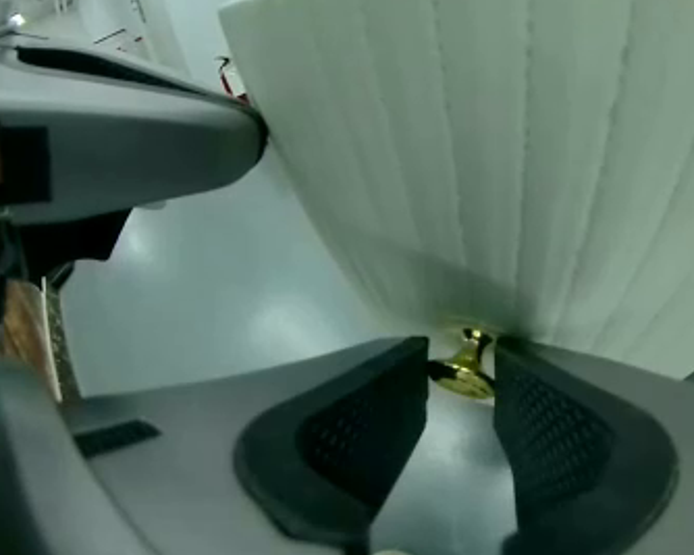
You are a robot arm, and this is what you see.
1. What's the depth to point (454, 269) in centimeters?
10.0
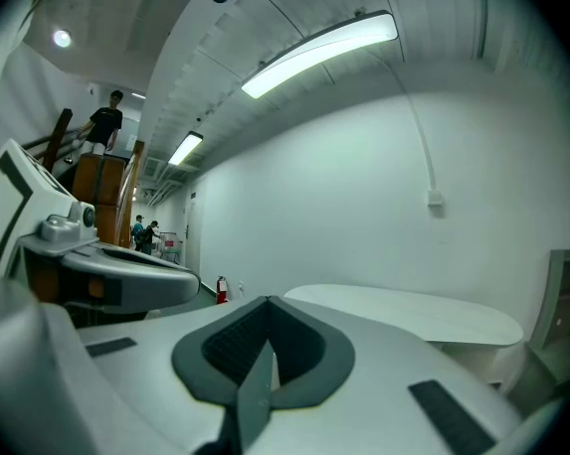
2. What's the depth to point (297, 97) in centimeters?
137.6
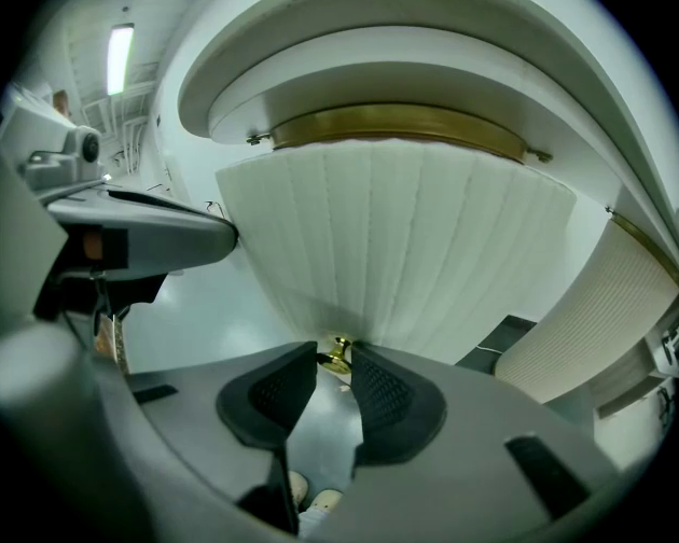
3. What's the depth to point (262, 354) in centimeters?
8.1
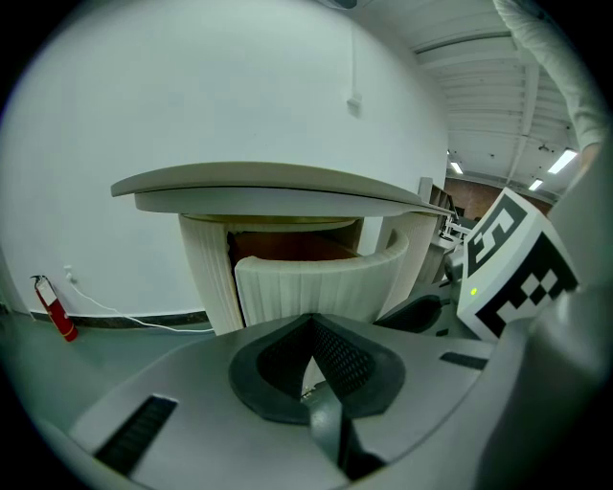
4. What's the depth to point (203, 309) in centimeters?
69.9
